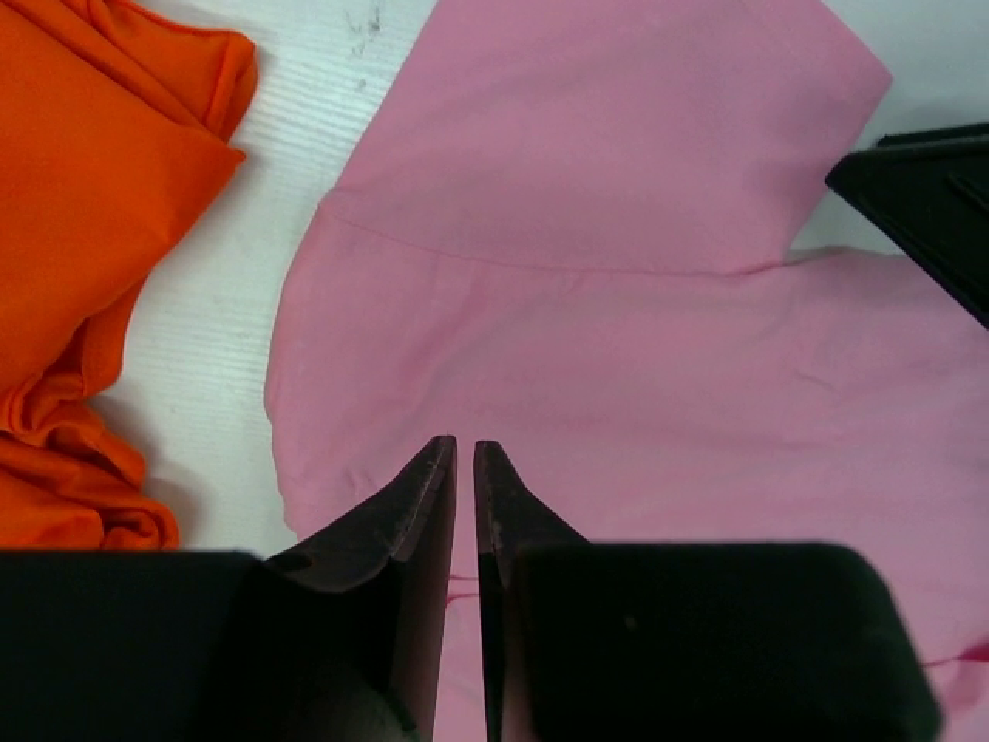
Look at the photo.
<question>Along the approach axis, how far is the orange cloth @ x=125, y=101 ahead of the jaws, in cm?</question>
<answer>It's 11.0 cm.</answer>
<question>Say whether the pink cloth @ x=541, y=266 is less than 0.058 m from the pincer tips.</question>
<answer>No.</answer>
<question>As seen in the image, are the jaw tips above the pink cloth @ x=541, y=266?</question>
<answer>No.</answer>
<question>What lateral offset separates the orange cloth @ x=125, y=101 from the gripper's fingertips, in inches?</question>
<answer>Just about 4.4 in left.</answer>
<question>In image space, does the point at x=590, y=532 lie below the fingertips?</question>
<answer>Yes.</answer>
